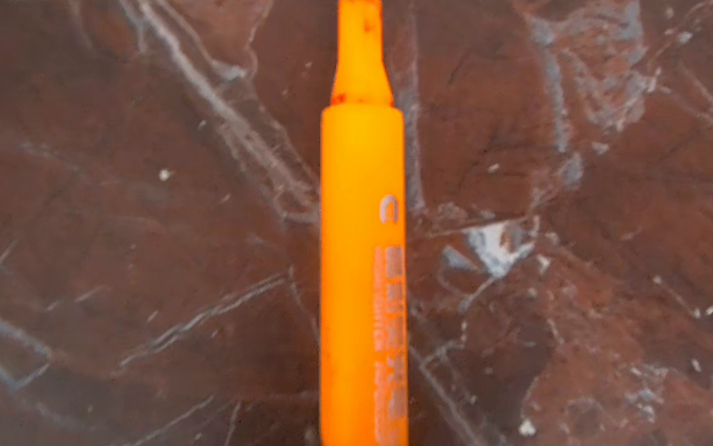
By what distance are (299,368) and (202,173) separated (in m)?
0.04

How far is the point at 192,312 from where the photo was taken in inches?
4.04

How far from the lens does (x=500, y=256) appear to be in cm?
10.4

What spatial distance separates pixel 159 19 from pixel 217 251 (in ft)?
0.15

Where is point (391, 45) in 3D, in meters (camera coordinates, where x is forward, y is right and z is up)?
(0.104, 0.007, 0.033)

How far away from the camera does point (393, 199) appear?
0.09 metres

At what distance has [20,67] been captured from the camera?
4.03 inches

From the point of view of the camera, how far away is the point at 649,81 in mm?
105

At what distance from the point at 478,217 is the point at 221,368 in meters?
0.06

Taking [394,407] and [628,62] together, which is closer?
[394,407]

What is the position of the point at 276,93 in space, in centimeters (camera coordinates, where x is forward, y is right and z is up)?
(10.3, -1.6, 2.4)

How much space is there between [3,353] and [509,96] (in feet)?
0.35

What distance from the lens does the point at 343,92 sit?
0.289 feet

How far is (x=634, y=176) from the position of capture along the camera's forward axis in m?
0.10

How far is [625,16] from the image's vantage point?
0.345ft

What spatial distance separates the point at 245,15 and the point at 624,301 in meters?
0.09

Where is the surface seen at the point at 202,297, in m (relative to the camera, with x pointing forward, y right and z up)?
(0.103, -0.029, -0.013)

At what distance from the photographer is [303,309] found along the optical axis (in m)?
0.10

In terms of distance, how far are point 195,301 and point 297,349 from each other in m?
0.02
